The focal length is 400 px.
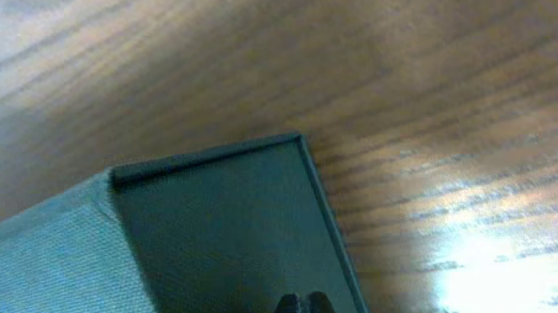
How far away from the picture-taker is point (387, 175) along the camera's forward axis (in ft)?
0.432

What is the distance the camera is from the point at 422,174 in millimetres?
126

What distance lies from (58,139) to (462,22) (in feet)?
0.635

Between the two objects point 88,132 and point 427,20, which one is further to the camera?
point 88,132

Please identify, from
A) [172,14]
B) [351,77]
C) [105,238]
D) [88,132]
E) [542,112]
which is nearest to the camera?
[105,238]

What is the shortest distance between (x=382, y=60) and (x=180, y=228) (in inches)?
3.24

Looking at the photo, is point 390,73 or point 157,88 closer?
point 390,73

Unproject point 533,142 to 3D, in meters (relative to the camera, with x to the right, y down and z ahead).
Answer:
(0.072, -0.004, 0.110)

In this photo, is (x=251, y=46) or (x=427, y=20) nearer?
(x=427, y=20)

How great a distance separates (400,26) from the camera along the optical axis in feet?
0.404

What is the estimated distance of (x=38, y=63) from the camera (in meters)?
0.208

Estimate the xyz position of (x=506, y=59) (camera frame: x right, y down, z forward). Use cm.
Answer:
(6.4, -2.7, 11.1)

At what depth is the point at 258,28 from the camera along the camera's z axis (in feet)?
0.481

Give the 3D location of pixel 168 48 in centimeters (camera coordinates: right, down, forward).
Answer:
(-4.5, -4.4, 16.7)

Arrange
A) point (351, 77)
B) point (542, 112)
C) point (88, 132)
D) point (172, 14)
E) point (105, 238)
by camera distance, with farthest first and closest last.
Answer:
point (88, 132) → point (172, 14) → point (351, 77) → point (542, 112) → point (105, 238)

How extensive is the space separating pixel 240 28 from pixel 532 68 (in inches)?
3.81

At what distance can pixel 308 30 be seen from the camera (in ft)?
0.452

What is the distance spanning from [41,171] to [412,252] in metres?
0.198

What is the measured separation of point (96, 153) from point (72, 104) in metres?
0.027

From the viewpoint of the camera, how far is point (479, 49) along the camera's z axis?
0.114 meters

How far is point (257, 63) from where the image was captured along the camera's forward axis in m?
0.149

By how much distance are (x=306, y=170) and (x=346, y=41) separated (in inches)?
1.79

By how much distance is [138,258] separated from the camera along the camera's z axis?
0.073 meters
